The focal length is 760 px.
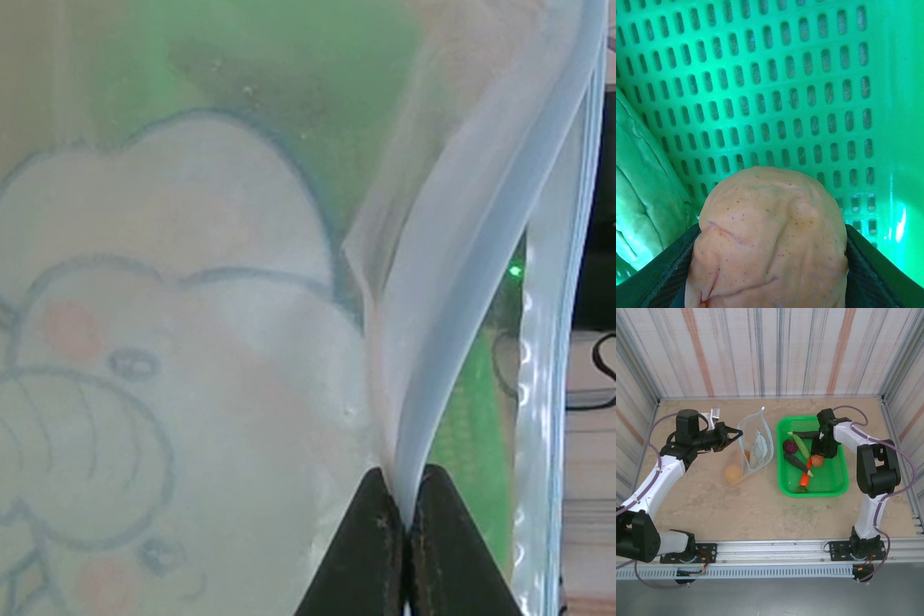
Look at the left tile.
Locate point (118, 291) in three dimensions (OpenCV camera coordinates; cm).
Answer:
(-7.3, -0.7, 30.6)

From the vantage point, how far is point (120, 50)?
31.8cm

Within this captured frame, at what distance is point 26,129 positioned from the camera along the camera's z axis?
314mm

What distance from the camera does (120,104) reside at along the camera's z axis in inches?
12.47

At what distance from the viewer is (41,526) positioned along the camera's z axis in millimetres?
303

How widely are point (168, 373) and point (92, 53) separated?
0.446 feet

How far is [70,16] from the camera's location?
1.050 feet

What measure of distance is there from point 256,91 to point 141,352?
116 mm

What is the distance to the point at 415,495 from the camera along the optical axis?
86 millimetres

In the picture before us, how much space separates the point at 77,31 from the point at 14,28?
2.5 cm

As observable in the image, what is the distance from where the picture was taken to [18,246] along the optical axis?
0.306 meters

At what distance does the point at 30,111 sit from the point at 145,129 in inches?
1.80

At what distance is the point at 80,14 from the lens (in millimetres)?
320

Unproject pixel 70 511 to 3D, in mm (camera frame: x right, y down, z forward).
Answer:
(-88, 76, 305)

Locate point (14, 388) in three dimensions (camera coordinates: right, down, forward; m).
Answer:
(-0.109, 0.030, 0.302)

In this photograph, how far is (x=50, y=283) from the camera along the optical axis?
30.5cm
